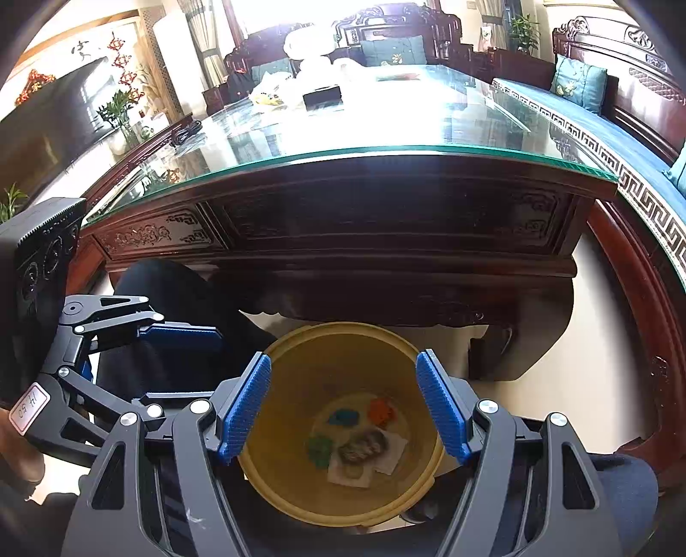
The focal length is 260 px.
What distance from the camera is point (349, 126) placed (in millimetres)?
245

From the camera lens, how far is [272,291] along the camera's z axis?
388mm

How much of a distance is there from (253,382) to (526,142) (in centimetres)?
28.9

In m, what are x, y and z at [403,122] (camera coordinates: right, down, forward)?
(0.066, -0.176, 0.234)

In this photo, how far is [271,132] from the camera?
0.974 feet

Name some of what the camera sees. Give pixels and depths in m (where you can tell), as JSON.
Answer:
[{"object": "blue scrap", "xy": [345, 417], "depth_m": 0.513}, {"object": "blue-cushioned wooden bench", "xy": [600, 112]}, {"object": "carved dark wood table", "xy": [386, 223], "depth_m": 0.274}, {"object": "black box", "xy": [323, 95], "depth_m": 0.361}]

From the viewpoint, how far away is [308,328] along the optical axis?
1.266 ft

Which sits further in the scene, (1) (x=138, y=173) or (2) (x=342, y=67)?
(1) (x=138, y=173)

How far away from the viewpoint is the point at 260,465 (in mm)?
287

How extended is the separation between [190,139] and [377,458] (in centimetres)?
81.6

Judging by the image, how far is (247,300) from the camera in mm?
416

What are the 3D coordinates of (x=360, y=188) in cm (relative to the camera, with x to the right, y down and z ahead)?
(1.8, -9.6, 24.0)

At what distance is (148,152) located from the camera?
1325mm

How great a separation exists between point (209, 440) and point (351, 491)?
0.469 metres

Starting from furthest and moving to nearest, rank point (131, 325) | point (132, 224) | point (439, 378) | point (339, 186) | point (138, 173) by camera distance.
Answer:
point (138, 173) → point (132, 224) → point (339, 186) → point (131, 325) → point (439, 378)

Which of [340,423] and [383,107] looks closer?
[383,107]

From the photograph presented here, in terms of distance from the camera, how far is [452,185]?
0.715 feet

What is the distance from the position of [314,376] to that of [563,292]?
42.8cm
